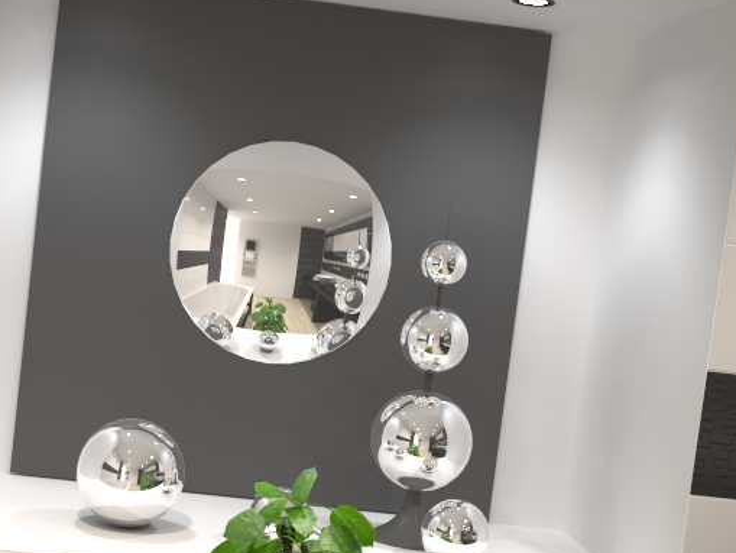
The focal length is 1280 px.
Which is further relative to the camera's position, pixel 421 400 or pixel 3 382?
pixel 3 382

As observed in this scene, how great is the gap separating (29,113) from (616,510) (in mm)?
1888

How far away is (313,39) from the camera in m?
3.56

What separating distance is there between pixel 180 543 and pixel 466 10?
159 centimetres

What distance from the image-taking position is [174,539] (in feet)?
9.81

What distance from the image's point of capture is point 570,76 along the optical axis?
3690 millimetres

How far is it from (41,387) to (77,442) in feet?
0.60

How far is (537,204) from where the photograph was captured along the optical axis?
3691mm

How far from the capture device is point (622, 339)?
3.44m

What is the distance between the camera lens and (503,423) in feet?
12.1

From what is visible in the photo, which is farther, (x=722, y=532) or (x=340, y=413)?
(x=340, y=413)

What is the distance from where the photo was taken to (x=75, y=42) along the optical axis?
3.47 meters

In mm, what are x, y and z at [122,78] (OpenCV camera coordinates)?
(-673, -540, 3489)

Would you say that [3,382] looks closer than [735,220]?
No

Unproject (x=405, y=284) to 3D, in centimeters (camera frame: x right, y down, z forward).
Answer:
(10, 2, 362)

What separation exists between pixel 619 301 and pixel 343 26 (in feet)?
3.48

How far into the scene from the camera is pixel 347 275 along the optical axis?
3559 mm

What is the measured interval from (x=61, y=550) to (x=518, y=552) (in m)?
1.23

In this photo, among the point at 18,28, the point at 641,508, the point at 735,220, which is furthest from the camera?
the point at 18,28

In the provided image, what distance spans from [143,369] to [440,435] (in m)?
0.87

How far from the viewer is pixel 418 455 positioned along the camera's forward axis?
320 cm

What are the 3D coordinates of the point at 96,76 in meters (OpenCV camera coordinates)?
(-0.74, -0.55, 3.48)

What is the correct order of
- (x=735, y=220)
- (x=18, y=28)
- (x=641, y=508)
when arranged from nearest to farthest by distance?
(x=735, y=220) < (x=641, y=508) < (x=18, y=28)
